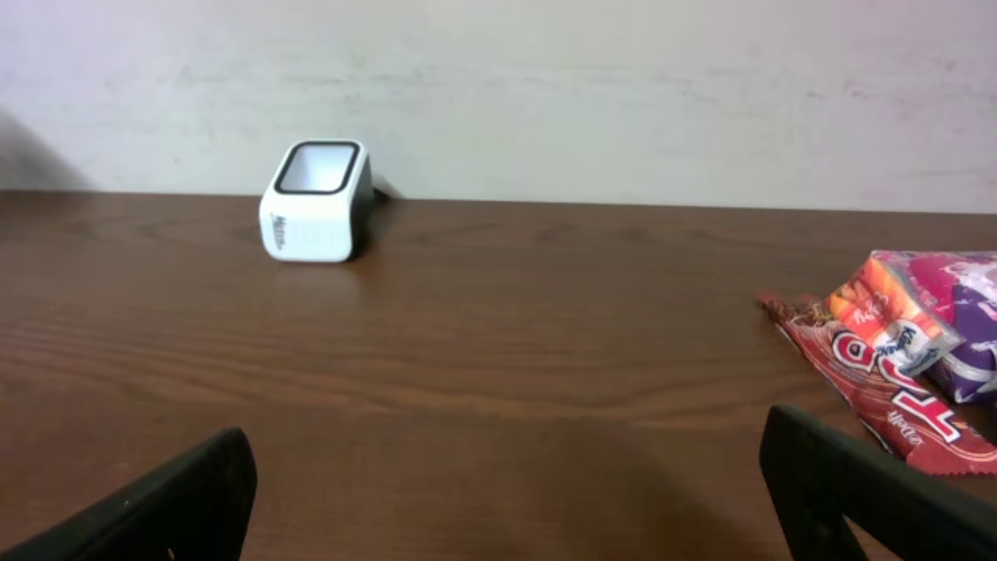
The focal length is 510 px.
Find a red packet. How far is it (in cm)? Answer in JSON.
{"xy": [908, 418], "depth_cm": 28.8}
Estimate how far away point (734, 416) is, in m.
0.323
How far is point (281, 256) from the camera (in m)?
0.479
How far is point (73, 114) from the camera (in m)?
0.600
